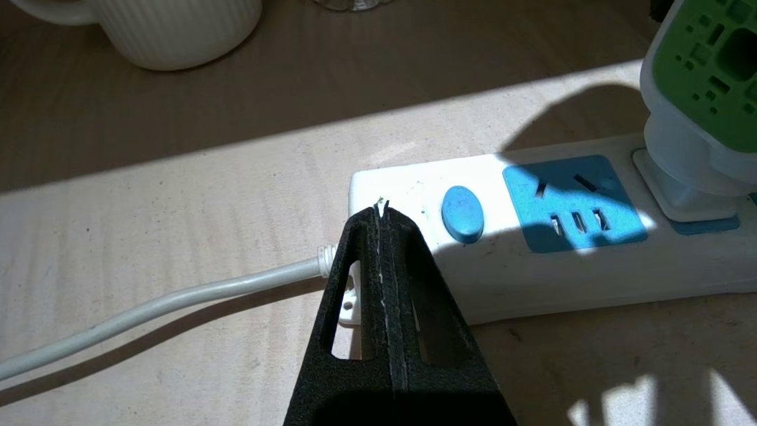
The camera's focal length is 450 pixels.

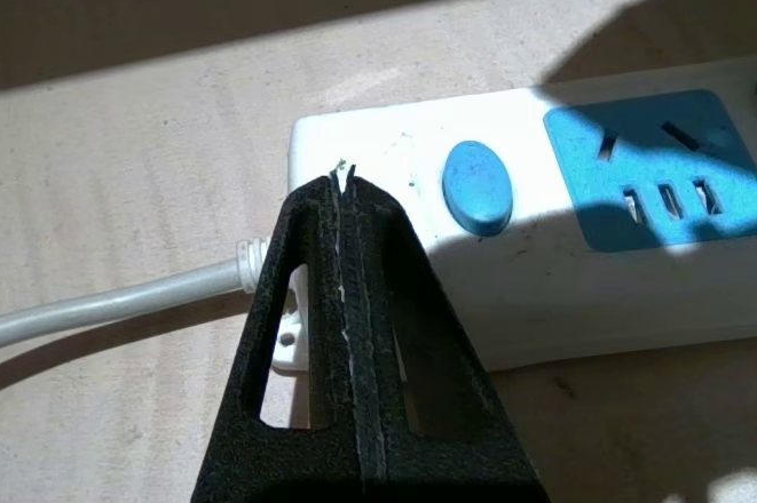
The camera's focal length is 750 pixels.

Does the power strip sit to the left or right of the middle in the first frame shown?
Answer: right
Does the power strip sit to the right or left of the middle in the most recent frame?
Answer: right
